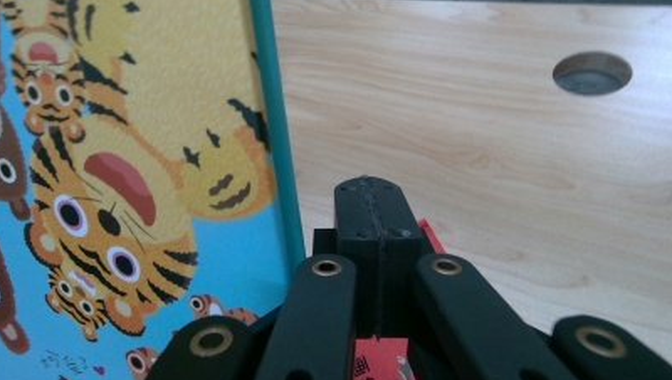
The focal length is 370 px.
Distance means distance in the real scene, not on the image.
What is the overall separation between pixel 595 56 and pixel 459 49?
10.6 centimetres

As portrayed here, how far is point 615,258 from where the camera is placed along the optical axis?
0.202 meters

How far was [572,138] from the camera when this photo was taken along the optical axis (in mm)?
250

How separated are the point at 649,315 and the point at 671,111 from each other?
142mm

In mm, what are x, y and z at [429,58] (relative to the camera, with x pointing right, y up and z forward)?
(87, 124, 340)

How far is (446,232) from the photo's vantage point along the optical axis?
24.0cm

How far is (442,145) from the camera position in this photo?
280mm

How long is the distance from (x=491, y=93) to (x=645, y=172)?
0.385ft

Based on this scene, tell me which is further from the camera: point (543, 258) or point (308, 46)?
point (308, 46)

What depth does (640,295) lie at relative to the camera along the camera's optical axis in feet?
0.620

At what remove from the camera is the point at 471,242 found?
231 millimetres

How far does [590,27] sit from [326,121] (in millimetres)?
234

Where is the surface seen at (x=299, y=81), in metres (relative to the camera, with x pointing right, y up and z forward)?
(-0.038, 0.113, 0.381)

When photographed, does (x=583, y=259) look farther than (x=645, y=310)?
Yes

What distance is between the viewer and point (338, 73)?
14.53 inches

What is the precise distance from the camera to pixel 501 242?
22.5cm

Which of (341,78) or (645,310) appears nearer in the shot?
(645,310)
